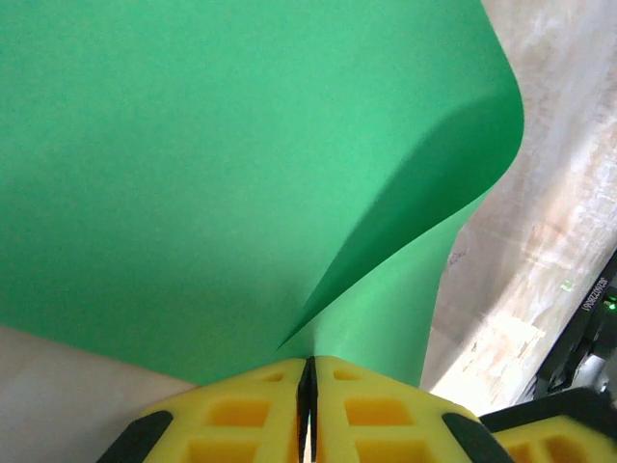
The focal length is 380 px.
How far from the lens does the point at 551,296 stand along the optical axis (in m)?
0.25

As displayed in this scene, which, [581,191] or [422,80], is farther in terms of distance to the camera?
[581,191]

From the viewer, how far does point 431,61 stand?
0.09 meters

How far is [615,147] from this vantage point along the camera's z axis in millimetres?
227

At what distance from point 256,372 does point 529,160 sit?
0.13 metres

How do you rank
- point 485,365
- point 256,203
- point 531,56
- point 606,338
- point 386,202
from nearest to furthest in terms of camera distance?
point 256,203
point 386,202
point 531,56
point 485,365
point 606,338

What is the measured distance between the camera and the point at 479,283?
152 millimetres

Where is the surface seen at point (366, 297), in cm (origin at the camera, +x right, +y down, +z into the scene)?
(1.7, 1.6, 9.9)

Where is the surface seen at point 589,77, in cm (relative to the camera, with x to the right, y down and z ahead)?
(12.1, -6.6, 15.8)

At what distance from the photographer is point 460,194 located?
4.50 inches

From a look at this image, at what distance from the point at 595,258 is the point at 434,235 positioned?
0.914 ft

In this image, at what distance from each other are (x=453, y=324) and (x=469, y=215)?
48 mm

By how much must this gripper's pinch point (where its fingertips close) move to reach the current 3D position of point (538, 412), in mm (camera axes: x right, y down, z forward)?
(72, 21, 22)

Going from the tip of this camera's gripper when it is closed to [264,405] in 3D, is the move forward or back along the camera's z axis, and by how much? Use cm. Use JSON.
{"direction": "back", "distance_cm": 2.3}

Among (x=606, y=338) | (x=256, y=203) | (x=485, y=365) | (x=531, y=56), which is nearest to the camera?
(x=256, y=203)

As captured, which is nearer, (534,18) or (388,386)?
(388,386)

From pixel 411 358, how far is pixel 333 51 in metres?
0.10

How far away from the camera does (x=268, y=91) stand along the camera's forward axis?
63 millimetres

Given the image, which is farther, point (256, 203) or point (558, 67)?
point (558, 67)

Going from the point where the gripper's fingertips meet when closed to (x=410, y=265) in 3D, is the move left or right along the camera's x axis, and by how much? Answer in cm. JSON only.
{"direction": "right", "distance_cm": 3.0}

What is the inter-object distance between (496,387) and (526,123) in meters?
0.17

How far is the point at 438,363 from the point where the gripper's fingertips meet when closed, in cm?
8.1

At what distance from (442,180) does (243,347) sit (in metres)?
0.07

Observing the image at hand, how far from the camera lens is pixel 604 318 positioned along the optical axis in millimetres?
335

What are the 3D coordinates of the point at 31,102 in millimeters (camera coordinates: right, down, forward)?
(-31, -15, 43)

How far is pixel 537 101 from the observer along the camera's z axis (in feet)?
0.43

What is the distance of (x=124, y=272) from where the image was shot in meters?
0.06
